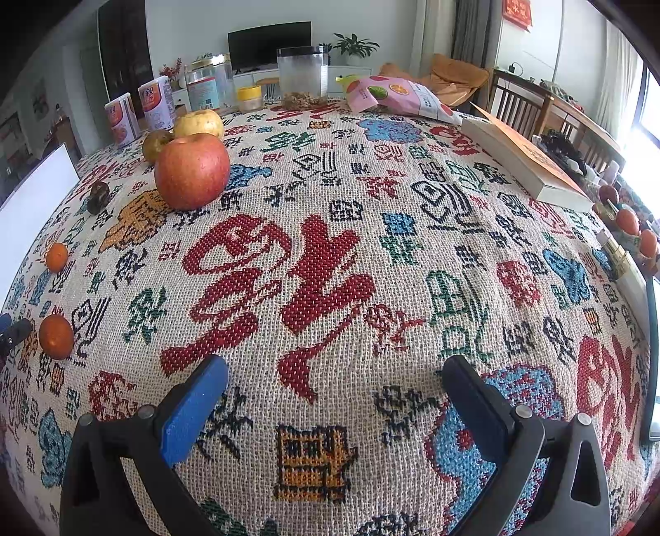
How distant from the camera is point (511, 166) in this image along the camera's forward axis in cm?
23.0

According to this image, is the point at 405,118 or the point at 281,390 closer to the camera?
the point at 281,390

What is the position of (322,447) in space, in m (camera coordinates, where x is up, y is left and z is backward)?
(-0.066, 0.005, -0.088)

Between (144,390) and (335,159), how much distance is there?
235 mm

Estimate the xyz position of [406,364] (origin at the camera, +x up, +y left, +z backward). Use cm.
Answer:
(-3.7, -3.3, -10.9)

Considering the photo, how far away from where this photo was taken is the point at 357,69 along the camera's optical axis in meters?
1.821

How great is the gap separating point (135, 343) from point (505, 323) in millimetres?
212

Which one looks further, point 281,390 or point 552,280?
point 552,280

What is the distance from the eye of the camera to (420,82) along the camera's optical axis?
1.396 metres

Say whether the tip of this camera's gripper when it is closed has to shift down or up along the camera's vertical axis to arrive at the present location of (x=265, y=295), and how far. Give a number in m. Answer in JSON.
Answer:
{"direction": "up", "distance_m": 0.030}

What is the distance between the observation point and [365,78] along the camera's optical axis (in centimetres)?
30.8

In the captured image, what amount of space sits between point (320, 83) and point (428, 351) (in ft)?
1.345

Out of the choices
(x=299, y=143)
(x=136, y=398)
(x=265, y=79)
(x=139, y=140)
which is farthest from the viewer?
(x=265, y=79)

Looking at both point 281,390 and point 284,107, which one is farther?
point 284,107

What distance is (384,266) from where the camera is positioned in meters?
0.143

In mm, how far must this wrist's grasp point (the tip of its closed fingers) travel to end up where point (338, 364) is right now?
20

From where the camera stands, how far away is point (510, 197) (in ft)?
0.659

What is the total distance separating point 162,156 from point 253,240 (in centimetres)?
10.7

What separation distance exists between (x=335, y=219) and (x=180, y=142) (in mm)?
136

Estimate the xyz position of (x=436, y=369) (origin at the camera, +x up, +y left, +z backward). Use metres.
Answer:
(-0.040, -0.048, -0.107)

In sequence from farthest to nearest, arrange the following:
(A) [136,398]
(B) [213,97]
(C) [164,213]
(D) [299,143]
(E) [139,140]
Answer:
(E) [139,140] → (B) [213,97] → (D) [299,143] → (C) [164,213] → (A) [136,398]

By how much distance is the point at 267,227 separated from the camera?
0.535 ft

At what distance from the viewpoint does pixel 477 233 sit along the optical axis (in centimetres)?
16.1

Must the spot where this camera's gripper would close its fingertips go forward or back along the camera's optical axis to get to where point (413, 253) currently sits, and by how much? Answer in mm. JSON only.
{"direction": "forward", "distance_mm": 20}

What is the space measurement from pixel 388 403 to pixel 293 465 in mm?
48

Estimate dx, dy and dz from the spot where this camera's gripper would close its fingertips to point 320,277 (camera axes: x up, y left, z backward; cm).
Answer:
(4.0, 0.8, -0.9)

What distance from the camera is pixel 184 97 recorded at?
1.842 m
